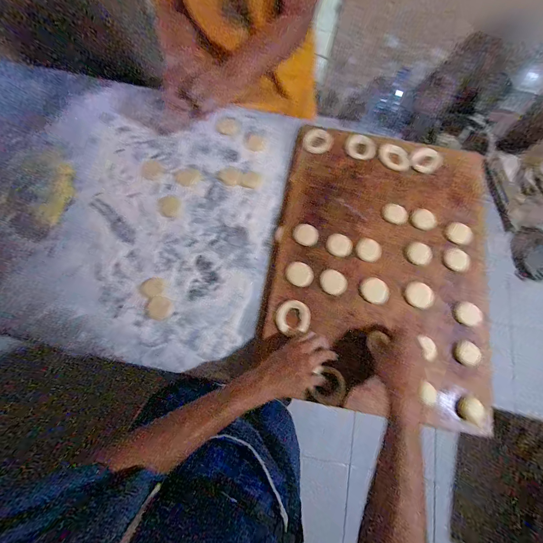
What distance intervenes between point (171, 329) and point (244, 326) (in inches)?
5.62

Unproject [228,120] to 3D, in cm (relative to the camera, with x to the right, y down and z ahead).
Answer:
(-10.4, -36.7, 66.0)

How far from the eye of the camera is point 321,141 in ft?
2.08

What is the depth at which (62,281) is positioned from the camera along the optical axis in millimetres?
557

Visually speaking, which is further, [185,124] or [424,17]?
[424,17]

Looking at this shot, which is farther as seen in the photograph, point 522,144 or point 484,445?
point 522,144

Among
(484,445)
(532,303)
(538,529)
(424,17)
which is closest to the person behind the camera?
(538,529)

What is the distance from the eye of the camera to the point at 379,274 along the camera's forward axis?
1.797ft

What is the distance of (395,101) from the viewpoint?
1557mm

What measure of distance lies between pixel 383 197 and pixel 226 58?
0.51 meters

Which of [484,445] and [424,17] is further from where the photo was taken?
[424,17]

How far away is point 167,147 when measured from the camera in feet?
2.12

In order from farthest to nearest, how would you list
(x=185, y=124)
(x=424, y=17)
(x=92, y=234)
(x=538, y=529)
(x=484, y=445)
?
(x=424, y=17) > (x=185, y=124) > (x=92, y=234) > (x=484, y=445) > (x=538, y=529)

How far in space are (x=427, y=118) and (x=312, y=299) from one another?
157.7 centimetres

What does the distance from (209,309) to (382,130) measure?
1.66m

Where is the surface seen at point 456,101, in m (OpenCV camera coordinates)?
(0.969, -0.894, 1.425)

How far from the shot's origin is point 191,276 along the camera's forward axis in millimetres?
558

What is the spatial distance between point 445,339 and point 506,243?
5.084ft

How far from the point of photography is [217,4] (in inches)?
23.87

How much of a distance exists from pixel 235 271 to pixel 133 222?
250 mm

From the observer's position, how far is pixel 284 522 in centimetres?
39.3

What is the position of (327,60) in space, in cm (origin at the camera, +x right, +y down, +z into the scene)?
(32.9, -124.0, 159.2)

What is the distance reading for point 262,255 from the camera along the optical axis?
0.58 meters
